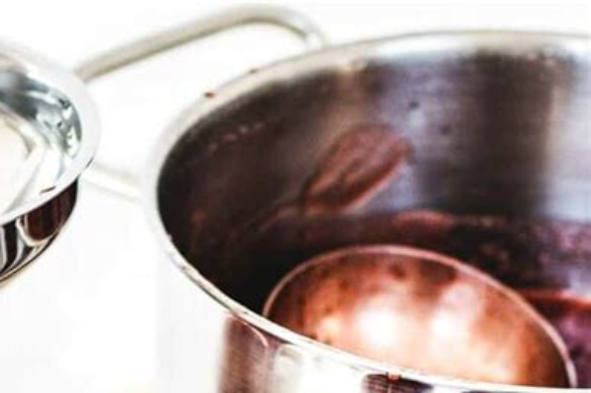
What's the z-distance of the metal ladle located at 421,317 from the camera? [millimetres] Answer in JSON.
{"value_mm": 1079}
